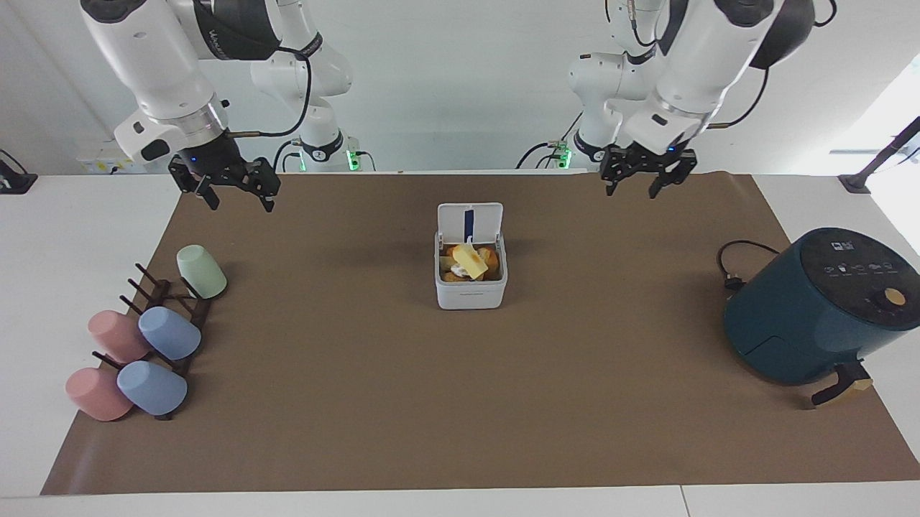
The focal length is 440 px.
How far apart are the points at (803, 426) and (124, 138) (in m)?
1.222
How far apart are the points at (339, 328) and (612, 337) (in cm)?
59.4
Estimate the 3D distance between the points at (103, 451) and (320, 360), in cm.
40.0
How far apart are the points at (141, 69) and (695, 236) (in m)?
1.157
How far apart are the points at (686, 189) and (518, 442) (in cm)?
84.7
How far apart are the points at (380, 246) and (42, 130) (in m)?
1.741
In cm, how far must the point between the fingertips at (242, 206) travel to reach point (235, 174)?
9.4
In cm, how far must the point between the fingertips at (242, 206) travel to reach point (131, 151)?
21.0
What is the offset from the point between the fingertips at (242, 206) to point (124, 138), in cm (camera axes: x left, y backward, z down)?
4.9, 19.5, -6.1
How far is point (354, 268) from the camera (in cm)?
105.2
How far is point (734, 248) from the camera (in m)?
1.112
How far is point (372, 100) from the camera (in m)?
1.766
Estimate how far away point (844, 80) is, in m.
1.775
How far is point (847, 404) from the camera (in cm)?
88.2
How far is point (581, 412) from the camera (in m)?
0.863
